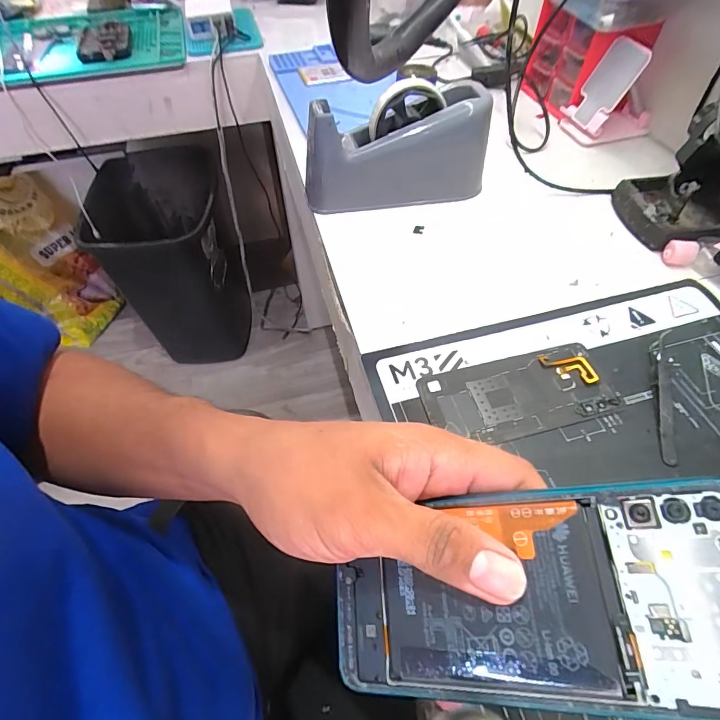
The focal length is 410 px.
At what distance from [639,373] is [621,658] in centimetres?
26.3

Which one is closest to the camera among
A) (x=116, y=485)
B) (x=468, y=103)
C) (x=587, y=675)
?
(x=587, y=675)

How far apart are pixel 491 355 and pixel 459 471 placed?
0.201 metres

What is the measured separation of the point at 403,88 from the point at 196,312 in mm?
887

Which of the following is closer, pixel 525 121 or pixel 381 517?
pixel 381 517

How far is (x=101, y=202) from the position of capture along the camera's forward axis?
1247 millimetres

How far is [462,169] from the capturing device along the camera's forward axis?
0.470m

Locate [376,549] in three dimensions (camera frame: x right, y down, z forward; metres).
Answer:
(0.006, 0.070, 0.154)

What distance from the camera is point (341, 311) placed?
400 millimetres

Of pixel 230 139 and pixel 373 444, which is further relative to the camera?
pixel 230 139

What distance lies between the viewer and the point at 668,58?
21.01 inches

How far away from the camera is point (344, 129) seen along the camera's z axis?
0.449 m

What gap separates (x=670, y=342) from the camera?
1.190 feet

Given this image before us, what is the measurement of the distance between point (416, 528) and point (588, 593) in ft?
0.216

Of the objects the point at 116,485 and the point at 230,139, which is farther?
the point at 230,139

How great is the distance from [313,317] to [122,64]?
0.786m

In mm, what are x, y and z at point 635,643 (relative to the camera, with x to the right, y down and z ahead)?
(94, 97, 142)

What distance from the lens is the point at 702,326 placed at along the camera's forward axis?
372mm

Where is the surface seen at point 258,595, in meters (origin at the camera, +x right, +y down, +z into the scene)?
(-0.100, 0.232, 0.408)

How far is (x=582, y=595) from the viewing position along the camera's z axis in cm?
15.1

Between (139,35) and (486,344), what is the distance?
1.013 m

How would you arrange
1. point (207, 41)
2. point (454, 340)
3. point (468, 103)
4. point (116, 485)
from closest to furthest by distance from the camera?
point (116, 485), point (454, 340), point (468, 103), point (207, 41)

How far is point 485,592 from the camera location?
154mm
